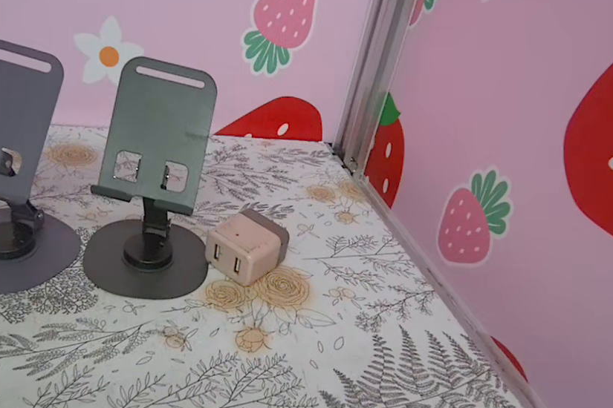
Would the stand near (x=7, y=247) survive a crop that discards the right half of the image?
Yes.
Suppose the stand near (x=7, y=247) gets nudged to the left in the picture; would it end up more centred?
No.
